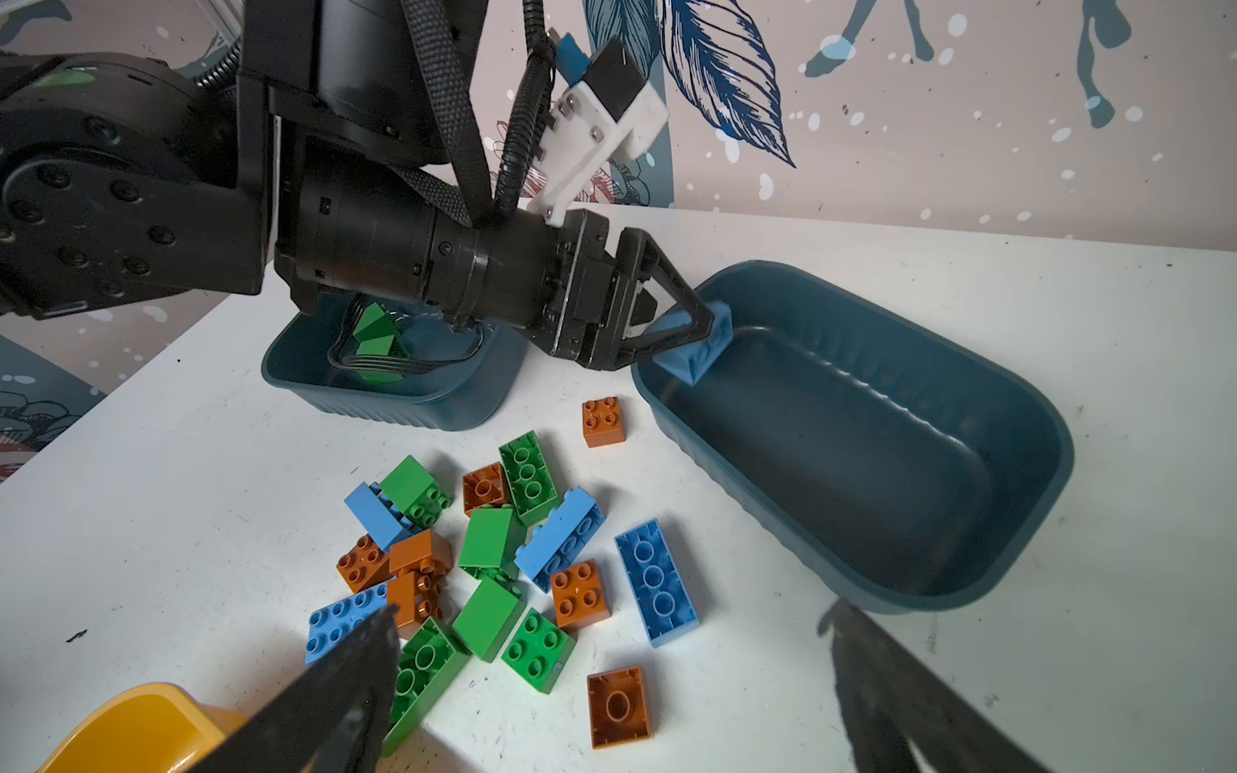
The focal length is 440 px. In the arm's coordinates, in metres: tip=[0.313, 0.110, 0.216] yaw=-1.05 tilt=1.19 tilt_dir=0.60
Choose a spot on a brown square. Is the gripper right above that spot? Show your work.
Brown square: pixel (620, 723)
Spot straight below the gripper: (681, 722)
Error right in the image: about -0.033 m
Error up in the image: about -0.001 m
Image right, in the arm's axes = (cos(yaw), sin(yaw)) = (cos(-1.05), sin(-1.05)) = (0.498, -0.867)
Image up, in the arm's axes = (-sin(yaw), cos(yaw)) = (0.867, 0.498)
Move = error right * image right + error up * image up = -0.033 * (0.498, -0.867) + (-0.001) * (0.867, 0.498) = (-0.017, 0.028) m
New position = tip + move = (0.313, 0.110) + (-0.017, 0.028) = (0.296, 0.138) m
Distance to move = sqrt((-0.017)^2 + 0.028^2) = 0.033 m
Lined up (within 0.02 m)? 0.033 >= 0.02, so no
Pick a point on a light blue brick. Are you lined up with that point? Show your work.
Light blue brick: pixel (337, 618)
Spot straight below the gripper: (681, 722)
Error right in the image: about -0.232 m
Error up in the image: about 0.058 m
Image right, in the arm's axes = (cos(yaw), sin(yaw)) = (cos(-1.05), sin(-1.05)) = (0.498, -0.867)
Image up, in the arm's axes = (-sin(yaw), cos(yaw)) = (0.867, 0.498)
Move = error right * image right + error up * image up = -0.232 * (0.498, -0.867) + 0.058 * (0.867, 0.498) = (-0.065, 0.230) m
New position = tip + move = (0.313, 0.110) + (-0.065, 0.230) = (0.248, 0.340) m
Distance to move = sqrt((-0.065)^2 + 0.230^2) = 0.239 m
Lined up (within 0.02 m)? 0.239 >= 0.02, so no
